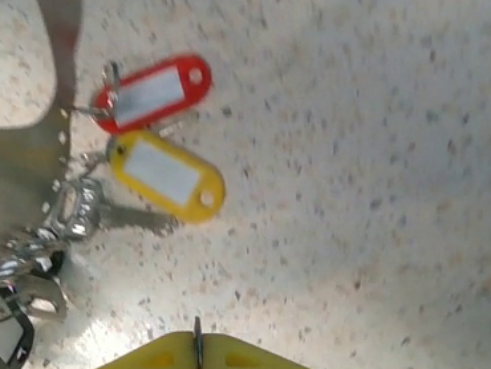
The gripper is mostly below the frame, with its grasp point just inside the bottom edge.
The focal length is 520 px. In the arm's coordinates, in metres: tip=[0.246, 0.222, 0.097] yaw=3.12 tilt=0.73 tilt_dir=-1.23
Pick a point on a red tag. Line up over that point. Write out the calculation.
Red tag: at (170, 86)
Spot straight below the gripper: (282, 322)
Offset right in the picture ≈ -0.039 m
Offset up in the picture ≈ 0.088 m
Picture right, in the arm's axes = (cos(yaw), sin(yaw)) = (cos(3.12), sin(3.12)) = (-1.000, 0.022)
Picture up, in the arm's axes = (-sin(yaw), cos(yaw)) = (-0.022, -1.000)
Move = offset right · picture right + offset up · picture up = -0.039 · (-1.000, 0.022) + 0.088 · (-0.022, -1.000) = (0.037, -0.089) m
Target = tip + move = (0.246, 0.222) + (0.037, -0.089) = (0.283, 0.133) m
Distance to move = √(0.037² + (-0.089)²) = 0.096 m
Lined up already (within 0.02 m)? 0.096 ≥ 0.02, so no
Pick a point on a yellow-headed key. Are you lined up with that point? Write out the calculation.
Yellow-headed key: at (163, 173)
Spot straight below the gripper: (282, 322)
Offset right in the picture ≈ -0.042 m
Offset up in the picture ≈ 0.054 m
Picture right, in the arm's axes = (cos(yaw), sin(yaw)) = (cos(3.12), sin(3.12)) = (-1.000, 0.022)
Picture up, in the arm's axes = (-sin(yaw), cos(yaw)) = (-0.022, -1.000)
Move = offset right · picture right + offset up · picture up = -0.042 · (-1.000, 0.022) + 0.054 · (-0.022, -1.000) = (0.041, -0.055) m
Target = tip + move = (0.246, 0.222) + (0.041, -0.055) = (0.287, 0.167) m
Distance to move = √(0.041² + (-0.055)²) = 0.069 m
Lined up (within 0.02 m)? 0.069 ≥ 0.02, so no
